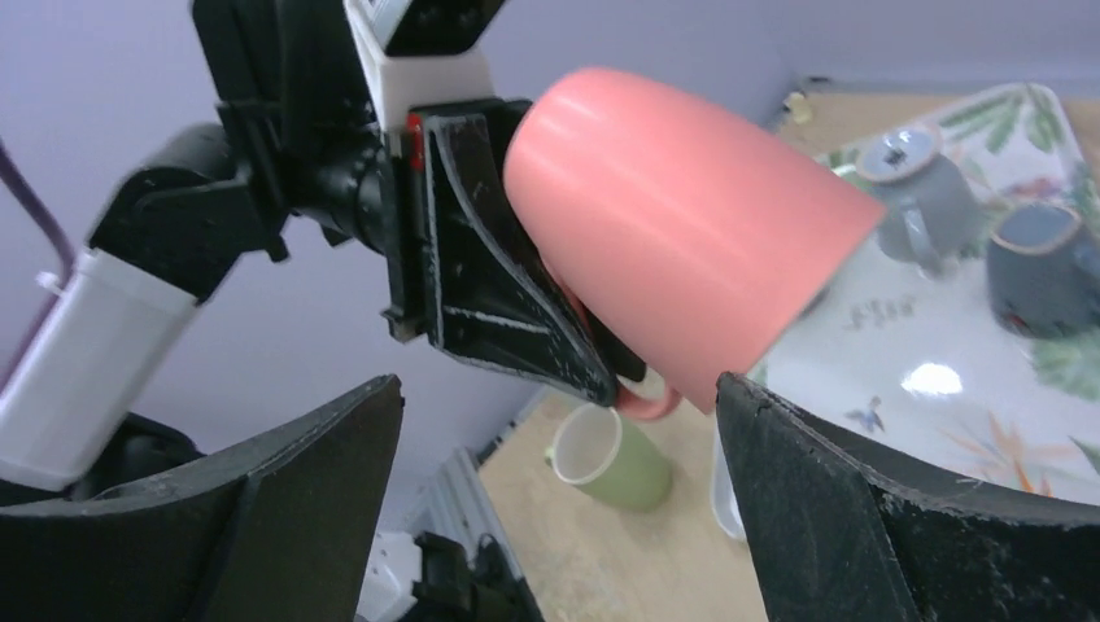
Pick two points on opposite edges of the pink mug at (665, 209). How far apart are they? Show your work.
True span: about 8.3 cm
Edge pixels: (584, 303), (745, 120)
Span in pixels = sqrt((745 - 584)^2 + (303 - 120)^2) = 244 px
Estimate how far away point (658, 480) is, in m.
0.545
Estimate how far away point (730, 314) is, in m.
0.167
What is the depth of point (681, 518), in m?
0.530
